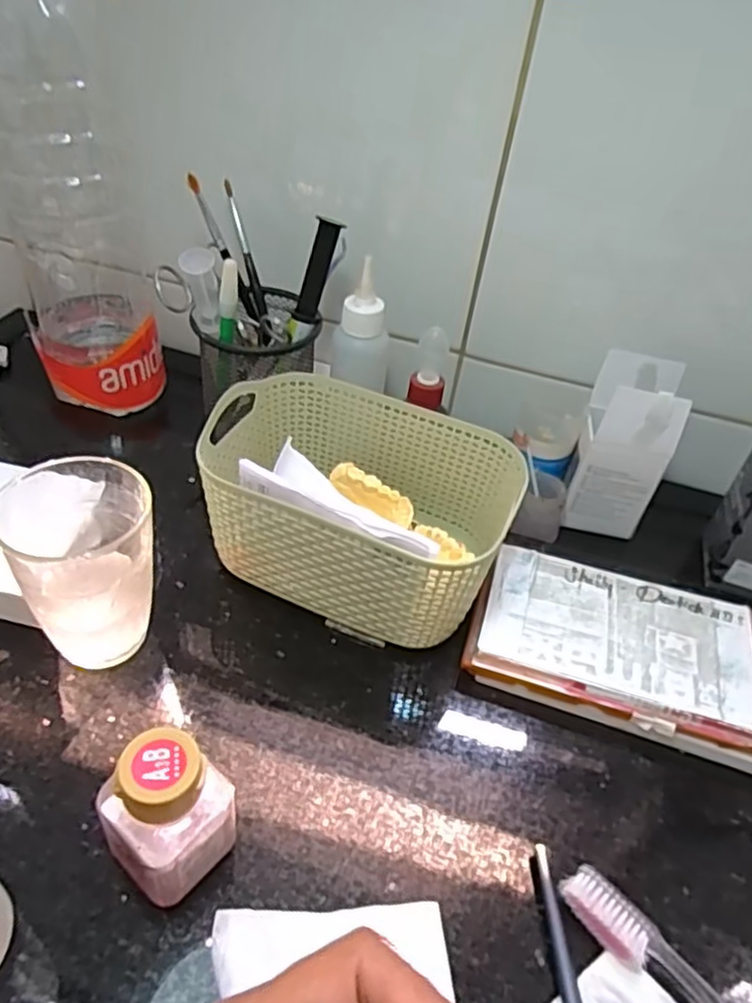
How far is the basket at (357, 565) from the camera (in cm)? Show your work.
Edge pixels: (196, 446), (497, 555)
Actual size ≈ 18.7 cm
Size in pixels = √((497 - 196)² + (555 - 446)²) = 320 px
Focal length ≈ 680 px
Depth = focal length · actual size / size in pixels = 680 · 18.7 / 320 = 39.7 cm
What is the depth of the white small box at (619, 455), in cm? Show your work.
Edge pixels: (650, 355), (609, 536)
Actual size ≈ 12.7 cm
Size in pixels = √((650 - 609)² + (536 - 355)²) = 186 px
Depth = focal length · actual size / size in pixels = 680 · 12.7 / 186 = 46.4 cm
